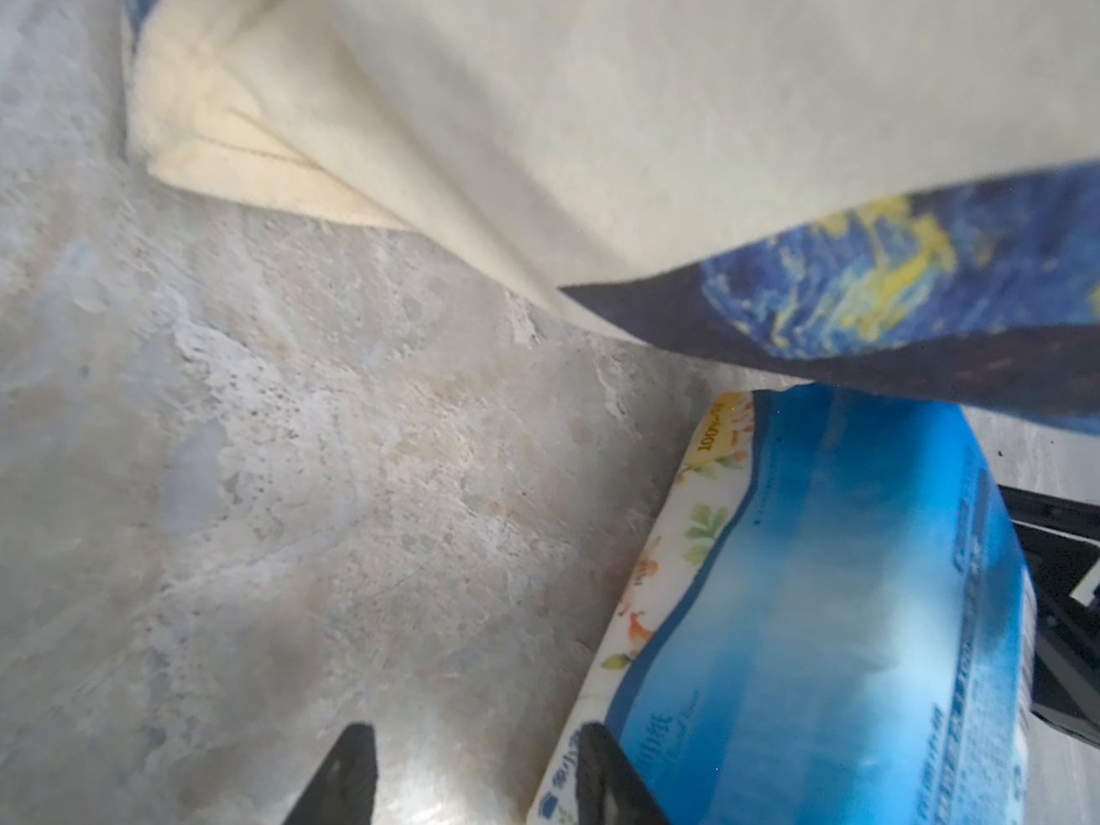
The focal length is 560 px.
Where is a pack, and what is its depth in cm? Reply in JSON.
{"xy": [818, 655], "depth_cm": 10.7}
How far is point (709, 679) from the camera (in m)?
0.117
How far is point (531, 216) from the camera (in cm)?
8.2
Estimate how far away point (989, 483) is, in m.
0.134
